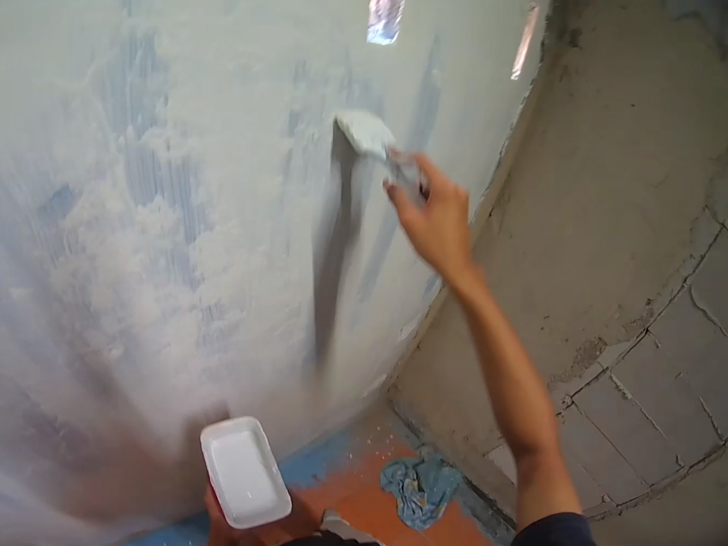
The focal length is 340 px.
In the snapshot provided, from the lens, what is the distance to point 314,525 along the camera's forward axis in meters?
1.222

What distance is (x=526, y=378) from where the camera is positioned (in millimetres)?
330

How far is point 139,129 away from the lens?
0.717 feet

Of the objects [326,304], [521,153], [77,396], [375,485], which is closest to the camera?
[77,396]

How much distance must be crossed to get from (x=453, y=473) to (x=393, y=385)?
0.597 meters

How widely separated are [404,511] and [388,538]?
16.6cm

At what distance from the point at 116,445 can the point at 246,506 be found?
0.286m

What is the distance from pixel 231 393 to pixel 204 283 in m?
0.331

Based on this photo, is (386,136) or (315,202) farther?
(315,202)

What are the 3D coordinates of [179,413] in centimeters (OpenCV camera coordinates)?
(-35.1, 27.2, 53.6)

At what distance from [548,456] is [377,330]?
2.221 ft

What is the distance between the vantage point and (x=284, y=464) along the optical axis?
1367 mm

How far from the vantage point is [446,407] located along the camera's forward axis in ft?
5.060

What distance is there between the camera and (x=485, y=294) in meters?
0.349

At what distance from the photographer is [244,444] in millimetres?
528

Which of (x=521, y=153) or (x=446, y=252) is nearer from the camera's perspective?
(x=446, y=252)

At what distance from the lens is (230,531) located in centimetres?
39.8

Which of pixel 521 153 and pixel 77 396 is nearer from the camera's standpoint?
pixel 77 396

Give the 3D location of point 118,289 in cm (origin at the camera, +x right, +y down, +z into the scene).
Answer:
(-26.8, 1.5, 29.7)

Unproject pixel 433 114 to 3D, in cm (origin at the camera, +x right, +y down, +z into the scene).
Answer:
(11.7, -25.2, 48.8)

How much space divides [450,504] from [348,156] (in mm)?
1713

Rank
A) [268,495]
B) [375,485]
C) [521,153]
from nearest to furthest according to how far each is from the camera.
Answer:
[268,495], [521,153], [375,485]

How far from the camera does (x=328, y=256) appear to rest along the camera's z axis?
0.547 m
